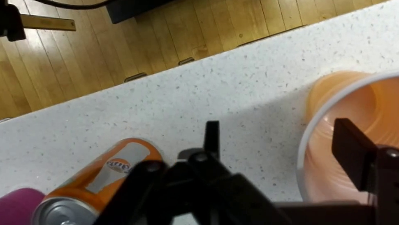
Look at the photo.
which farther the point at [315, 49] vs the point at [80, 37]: the point at [80, 37]
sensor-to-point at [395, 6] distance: 0.22 m
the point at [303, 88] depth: 0.26 m
